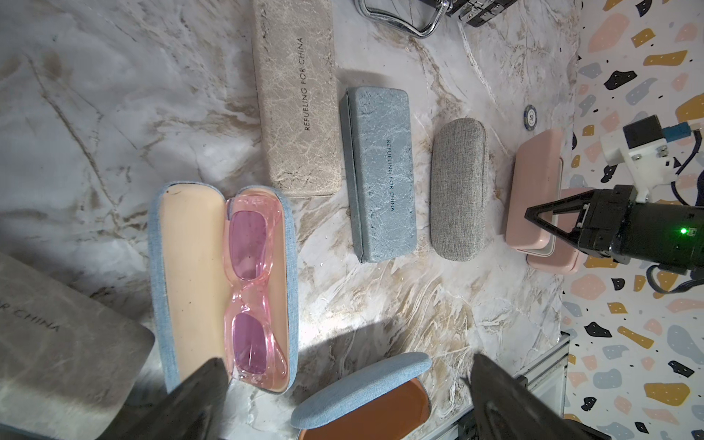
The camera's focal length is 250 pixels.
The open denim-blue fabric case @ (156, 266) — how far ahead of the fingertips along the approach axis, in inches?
2.4 in
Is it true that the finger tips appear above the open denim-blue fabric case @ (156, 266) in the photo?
No
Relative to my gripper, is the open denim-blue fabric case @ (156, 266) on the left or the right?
Left
